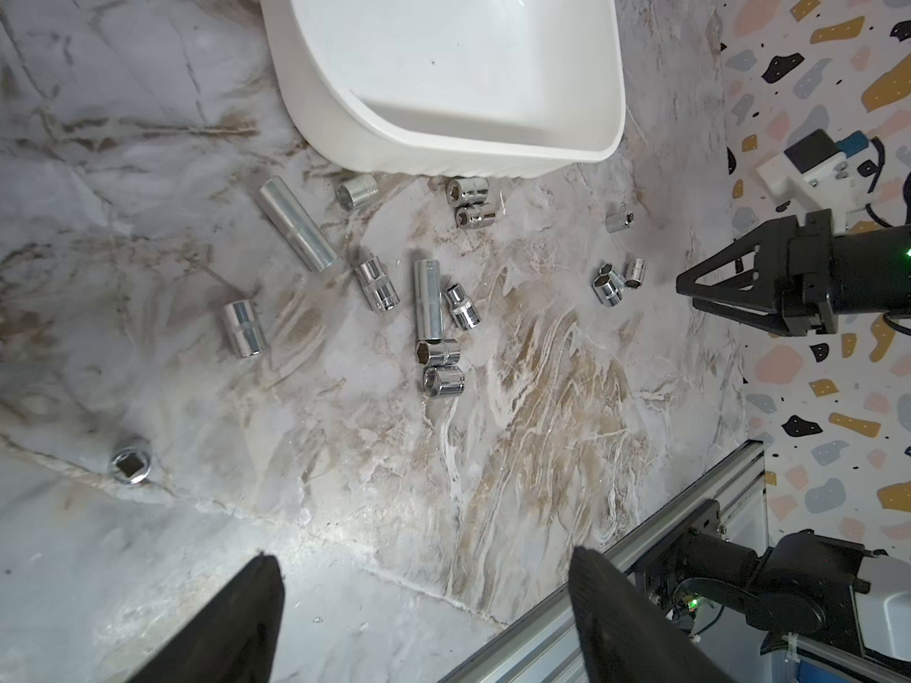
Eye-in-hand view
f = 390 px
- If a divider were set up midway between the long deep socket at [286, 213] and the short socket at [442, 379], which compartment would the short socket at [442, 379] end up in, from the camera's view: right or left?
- Right
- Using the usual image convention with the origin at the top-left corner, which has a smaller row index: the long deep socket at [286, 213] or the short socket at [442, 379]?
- The long deep socket
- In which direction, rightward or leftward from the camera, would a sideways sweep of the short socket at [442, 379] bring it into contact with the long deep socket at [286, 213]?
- Leftward
